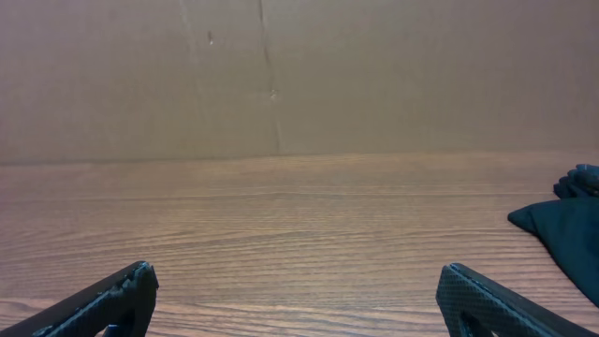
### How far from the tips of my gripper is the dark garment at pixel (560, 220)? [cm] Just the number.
40.7

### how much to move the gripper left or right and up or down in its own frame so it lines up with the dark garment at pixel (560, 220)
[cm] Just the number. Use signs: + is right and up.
31.0, -13.4

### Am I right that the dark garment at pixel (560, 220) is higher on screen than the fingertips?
yes

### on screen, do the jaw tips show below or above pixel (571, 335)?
above

